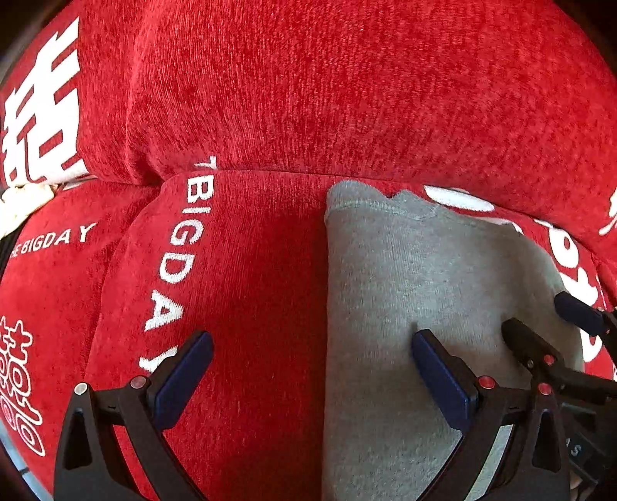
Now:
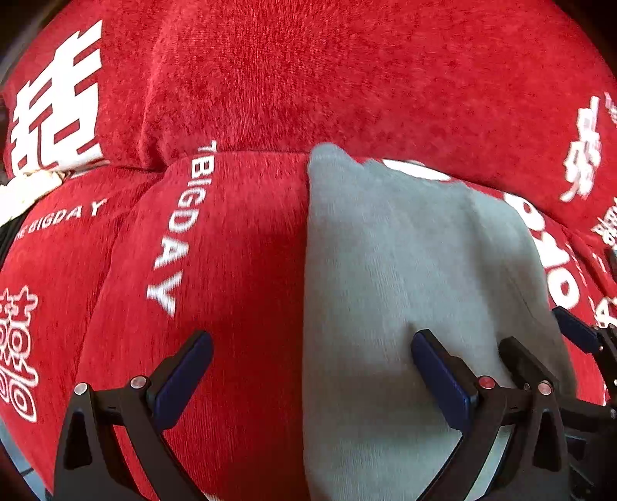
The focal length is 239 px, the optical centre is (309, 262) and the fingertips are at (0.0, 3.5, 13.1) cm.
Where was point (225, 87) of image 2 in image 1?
[220, 90]
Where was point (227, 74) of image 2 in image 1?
[222, 73]
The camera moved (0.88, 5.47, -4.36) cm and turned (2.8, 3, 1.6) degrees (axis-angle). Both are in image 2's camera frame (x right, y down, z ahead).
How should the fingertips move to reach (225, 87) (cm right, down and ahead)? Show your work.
In image 1: (220, 90)
Lens distortion: too large to triangulate
Estimated depth ≈ 17.0 cm
Right of the camera ≈ -8.0 cm
Down from the camera ≈ -16.5 cm
From the fingertips = (right, down, depth) − fingertips = (-8.0, -16.5, 17.0) − (0.0, 3.5, 13.1) = (-8.0, -20.0, 3.9) cm
Between the fingers? no
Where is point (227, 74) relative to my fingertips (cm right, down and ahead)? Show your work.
In image 1: (222, 73)
Lens distortion: too large to triangulate
Estimated depth ≈ 15.9 cm
Right of the camera ≈ -7.5 cm
Down from the camera ≈ -17.3 cm
From the fingertips = (right, down, depth) − fingertips = (-7.5, -17.3, 15.9) − (0.0, 3.5, 13.1) = (-7.5, -20.8, 2.8) cm
Between the fingers? no
